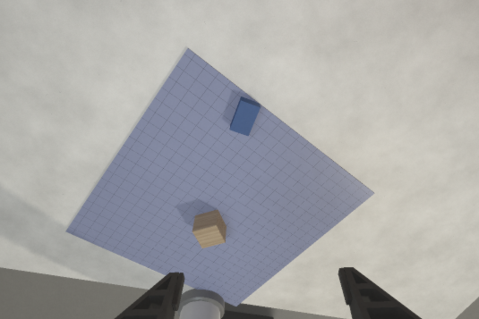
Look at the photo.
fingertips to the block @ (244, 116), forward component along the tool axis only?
27.7 cm.
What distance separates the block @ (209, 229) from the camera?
47.3 cm.
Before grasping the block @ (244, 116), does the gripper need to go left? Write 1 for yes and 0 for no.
1
